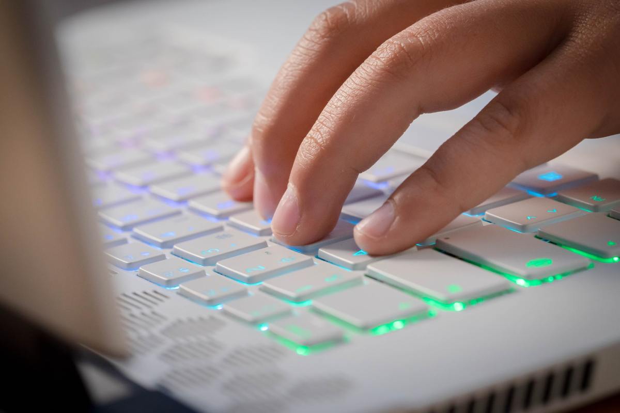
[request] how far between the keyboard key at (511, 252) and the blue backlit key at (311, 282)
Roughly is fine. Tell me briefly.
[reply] Close to 4 cm.
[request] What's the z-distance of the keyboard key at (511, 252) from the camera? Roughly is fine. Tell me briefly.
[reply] Roughly 23 cm from the viewpoint.
